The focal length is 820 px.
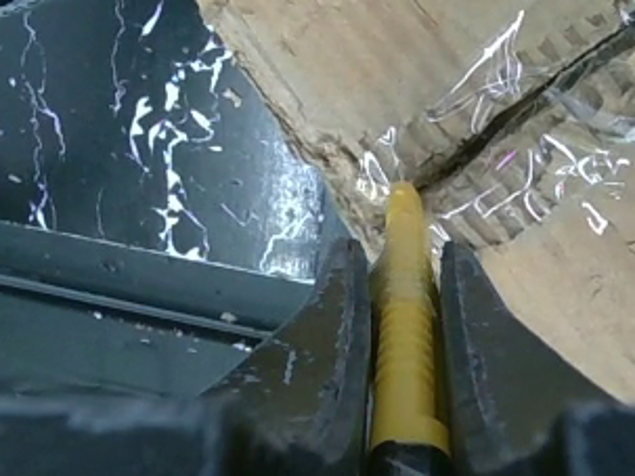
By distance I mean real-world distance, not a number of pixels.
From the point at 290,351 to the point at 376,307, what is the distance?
0.093ft

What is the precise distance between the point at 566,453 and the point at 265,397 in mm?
48

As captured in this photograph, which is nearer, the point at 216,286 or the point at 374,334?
the point at 374,334

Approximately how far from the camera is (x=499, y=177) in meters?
0.192

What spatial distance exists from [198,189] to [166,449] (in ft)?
1.360

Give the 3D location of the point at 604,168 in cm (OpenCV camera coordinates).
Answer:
(6.7, -1.6, 18.6)

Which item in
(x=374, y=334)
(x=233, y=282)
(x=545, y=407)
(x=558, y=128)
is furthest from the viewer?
(x=233, y=282)

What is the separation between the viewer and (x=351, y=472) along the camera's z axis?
76 mm

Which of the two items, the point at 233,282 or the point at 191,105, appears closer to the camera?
the point at 191,105

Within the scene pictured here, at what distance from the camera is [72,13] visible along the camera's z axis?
0.437m

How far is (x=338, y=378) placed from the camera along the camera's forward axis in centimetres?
8.8

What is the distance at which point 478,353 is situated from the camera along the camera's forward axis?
93mm

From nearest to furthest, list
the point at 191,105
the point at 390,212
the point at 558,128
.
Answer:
the point at 390,212
the point at 558,128
the point at 191,105

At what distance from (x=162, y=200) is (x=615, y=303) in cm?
30.1

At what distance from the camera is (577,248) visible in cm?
19.6

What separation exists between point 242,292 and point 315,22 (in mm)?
271

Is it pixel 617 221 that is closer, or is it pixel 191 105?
pixel 617 221

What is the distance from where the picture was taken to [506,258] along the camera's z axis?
20.1cm

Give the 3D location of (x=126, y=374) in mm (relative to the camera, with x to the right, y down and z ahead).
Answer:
(-107, 77, 494)

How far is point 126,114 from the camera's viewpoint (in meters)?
0.445

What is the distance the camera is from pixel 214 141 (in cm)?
43.3

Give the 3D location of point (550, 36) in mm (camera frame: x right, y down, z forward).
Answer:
(53, -46, 181)

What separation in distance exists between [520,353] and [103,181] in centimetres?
39.6
